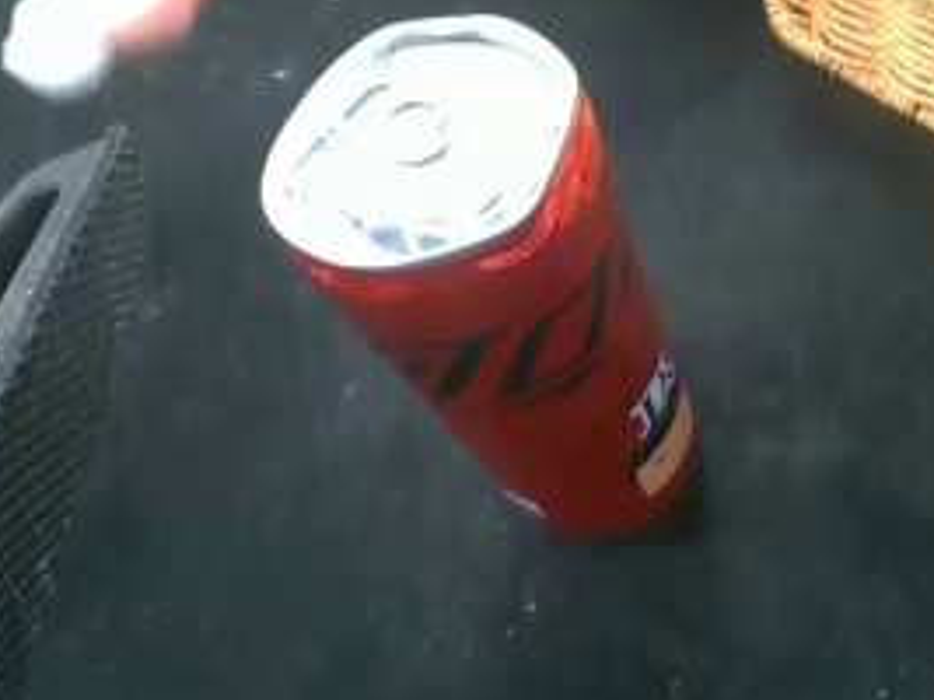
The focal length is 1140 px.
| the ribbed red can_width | 0.052 m |
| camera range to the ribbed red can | 0.190 m |
